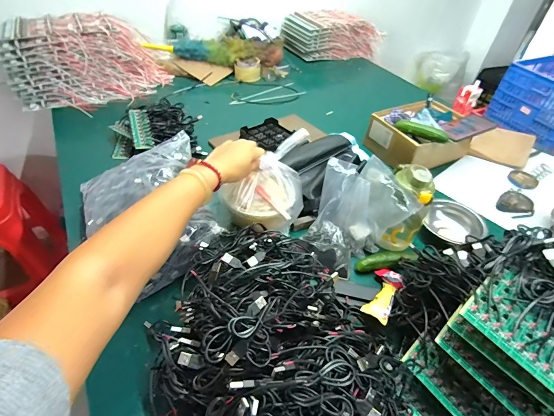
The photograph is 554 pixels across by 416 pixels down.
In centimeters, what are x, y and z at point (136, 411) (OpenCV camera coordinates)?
(-17.1, 24.6, 37.9)

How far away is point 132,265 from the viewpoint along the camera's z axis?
0.33 meters

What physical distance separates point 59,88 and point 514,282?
116.1 centimetres

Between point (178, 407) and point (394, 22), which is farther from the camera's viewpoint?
point (394, 22)

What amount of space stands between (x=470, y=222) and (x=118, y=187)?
0.69 m

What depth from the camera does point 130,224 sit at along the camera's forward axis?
0.34 m

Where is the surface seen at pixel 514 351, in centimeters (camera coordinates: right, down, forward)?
(25.4, 15.3, 33.4)

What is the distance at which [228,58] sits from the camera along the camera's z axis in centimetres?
116.2

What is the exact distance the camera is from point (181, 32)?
1.16m

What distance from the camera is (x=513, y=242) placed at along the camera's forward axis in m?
0.41

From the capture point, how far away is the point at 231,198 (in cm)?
57.5

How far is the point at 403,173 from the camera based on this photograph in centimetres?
55.6

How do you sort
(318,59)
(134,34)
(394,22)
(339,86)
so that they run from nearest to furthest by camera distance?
(134,34)
(339,86)
(318,59)
(394,22)

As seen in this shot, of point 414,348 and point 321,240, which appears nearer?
point 414,348

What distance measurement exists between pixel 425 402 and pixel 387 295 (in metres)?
0.15

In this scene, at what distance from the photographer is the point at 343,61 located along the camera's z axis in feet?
4.57

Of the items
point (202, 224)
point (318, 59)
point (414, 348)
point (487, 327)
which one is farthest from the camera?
point (318, 59)

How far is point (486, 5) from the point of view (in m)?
1.84

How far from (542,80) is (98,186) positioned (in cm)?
192.7

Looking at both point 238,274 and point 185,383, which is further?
point 238,274

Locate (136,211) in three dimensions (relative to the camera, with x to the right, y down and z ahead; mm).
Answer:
(-159, 4, 356)

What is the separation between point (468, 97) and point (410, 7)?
1.23 m

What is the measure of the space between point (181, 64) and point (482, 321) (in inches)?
45.68
